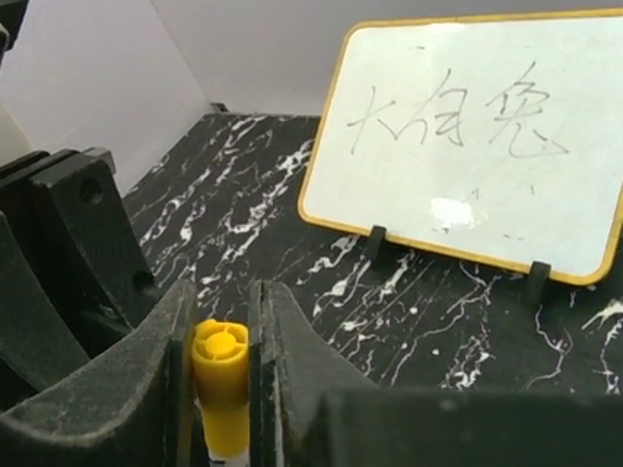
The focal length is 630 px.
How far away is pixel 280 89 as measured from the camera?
34.90 inches

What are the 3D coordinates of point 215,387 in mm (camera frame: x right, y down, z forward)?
(-20, 32, 131)

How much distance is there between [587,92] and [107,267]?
42.5 centimetres

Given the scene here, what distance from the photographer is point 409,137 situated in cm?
58.2

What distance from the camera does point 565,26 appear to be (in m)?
0.513

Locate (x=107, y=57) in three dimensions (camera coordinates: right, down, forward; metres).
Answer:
(-0.287, -0.247, 0.862)

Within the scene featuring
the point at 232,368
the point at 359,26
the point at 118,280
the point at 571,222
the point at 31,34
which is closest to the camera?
the point at 232,368

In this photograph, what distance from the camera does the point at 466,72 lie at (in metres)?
0.560

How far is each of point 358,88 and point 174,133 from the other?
42.0 cm

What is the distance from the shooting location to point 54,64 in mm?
805

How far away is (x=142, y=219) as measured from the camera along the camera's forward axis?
81.3 centimetres

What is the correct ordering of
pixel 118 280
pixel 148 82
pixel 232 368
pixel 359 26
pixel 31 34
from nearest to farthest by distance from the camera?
pixel 232 368 → pixel 118 280 → pixel 359 26 → pixel 31 34 → pixel 148 82

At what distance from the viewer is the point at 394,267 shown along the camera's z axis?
1.915ft

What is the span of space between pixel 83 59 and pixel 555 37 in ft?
1.982

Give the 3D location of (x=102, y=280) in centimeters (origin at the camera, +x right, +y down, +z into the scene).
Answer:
(-6.1, 1.4, 18.1)

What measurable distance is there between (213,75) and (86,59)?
0.192 metres

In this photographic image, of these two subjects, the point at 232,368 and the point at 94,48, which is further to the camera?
the point at 94,48

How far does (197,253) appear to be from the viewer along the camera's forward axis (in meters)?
0.712

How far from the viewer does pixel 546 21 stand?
523 mm

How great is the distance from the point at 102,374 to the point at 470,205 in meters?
0.473

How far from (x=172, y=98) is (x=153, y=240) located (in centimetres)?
29.1

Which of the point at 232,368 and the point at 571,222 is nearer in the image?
the point at 232,368

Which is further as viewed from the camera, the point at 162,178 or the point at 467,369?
the point at 162,178
